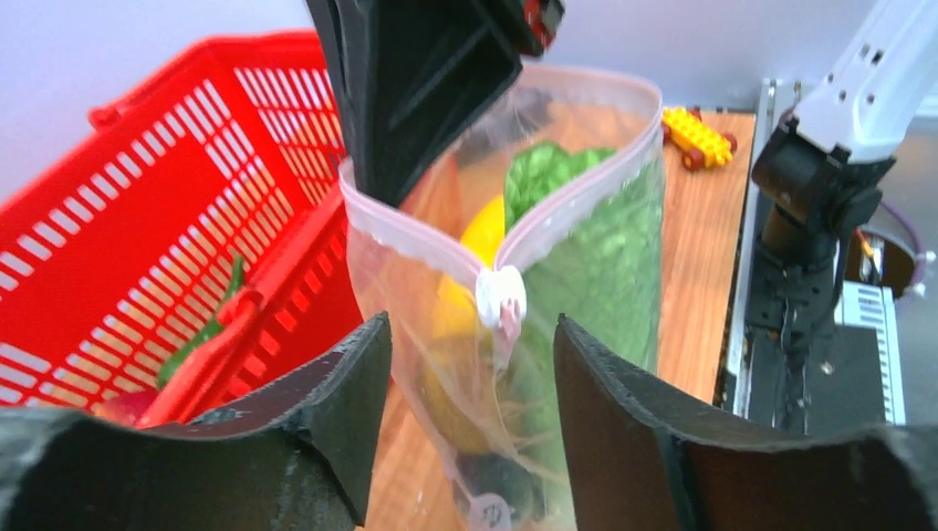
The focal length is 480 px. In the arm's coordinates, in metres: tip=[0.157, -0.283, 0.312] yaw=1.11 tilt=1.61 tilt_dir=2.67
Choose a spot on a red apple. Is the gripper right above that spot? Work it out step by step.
Red apple: at (122, 409)
Going straight down, the gripper lands at: (473, 326)
Gap right in the picture ~ -0.382 m
Gap up in the picture ~ 0.104 m (as if seen from straight overhead; perspective puts the point's pixel below the landing spot)
Picture right, in the arm's axes = (cos(yaw), sin(yaw)) = (cos(1.11), sin(1.11)) = (0.445, 0.896)
Picture up, in the arm's axes = (-sin(yaw), cos(yaw)) = (-0.896, 0.445)
Move = gap right * picture right + gap up * picture up = -0.382 * (0.445, 0.896) + 0.104 * (-0.896, 0.445) = (-0.263, -0.296) m
Target = tip + move = (0.157, -0.283) + (-0.263, -0.296) = (-0.106, -0.579) m
Distance to move = sqrt((-0.263)**2 + (-0.296)**2) = 0.396 m
Lined up (within 0.02 m)? 0.396 >= 0.02, so no
